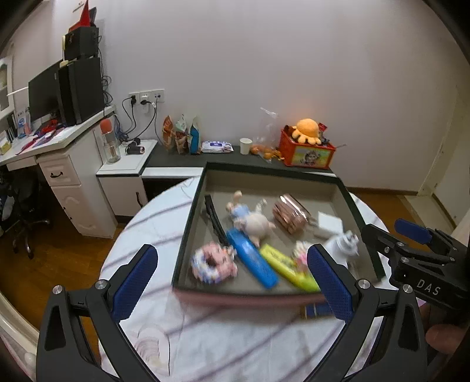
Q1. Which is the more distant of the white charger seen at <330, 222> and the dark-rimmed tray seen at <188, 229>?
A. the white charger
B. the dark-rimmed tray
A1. A

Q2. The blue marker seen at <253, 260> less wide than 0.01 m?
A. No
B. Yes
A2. A

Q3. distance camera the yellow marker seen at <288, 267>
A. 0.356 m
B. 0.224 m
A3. B

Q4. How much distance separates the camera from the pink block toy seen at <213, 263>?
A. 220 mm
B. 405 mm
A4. A

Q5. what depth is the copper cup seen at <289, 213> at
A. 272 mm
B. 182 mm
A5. A

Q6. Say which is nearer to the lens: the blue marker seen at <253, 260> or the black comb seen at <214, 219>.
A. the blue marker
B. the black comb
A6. A

